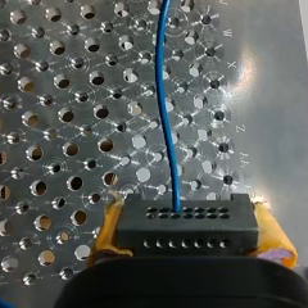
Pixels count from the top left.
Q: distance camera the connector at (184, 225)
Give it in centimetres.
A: 11.0 cm
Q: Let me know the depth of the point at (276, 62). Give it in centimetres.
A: 24.1 cm
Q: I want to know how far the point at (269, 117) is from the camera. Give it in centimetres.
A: 23.8 cm
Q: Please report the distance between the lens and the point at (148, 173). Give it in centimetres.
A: 23.0 cm
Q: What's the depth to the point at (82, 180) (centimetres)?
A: 22.8 cm
